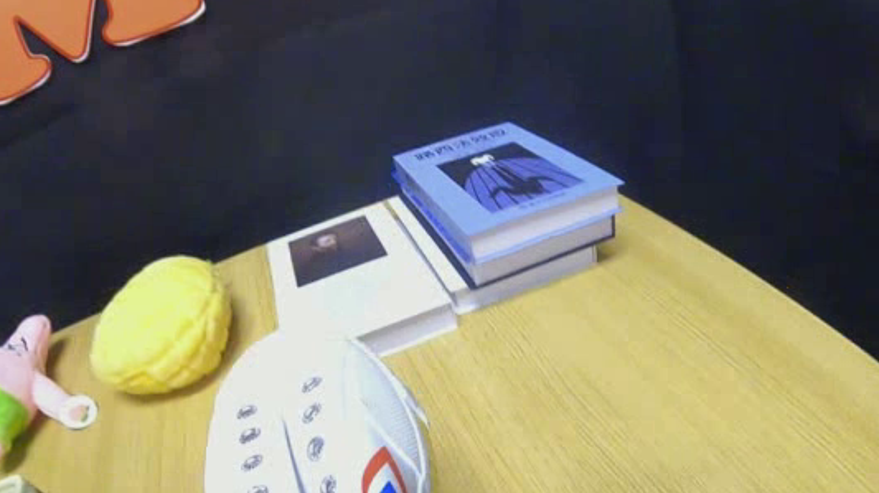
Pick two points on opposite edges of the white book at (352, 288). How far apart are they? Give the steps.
Physical size ≈ 16.1 cm
Edges: (277, 318), (425, 261)
Apparent size = √((425 - 277)² + (318 - 261)²) = 159 px
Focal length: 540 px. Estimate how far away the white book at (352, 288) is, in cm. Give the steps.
Depth = focal length · physical size / apparent size = 540 · 16.1 / 159 = 54.7 cm
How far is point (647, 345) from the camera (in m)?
0.411
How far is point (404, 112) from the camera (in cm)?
75.6
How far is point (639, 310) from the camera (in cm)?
44.6
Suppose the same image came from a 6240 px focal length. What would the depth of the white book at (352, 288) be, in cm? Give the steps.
Depth = focal length · physical size / apparent size = 6240 · 16.1 / 159 = 631.8 cm
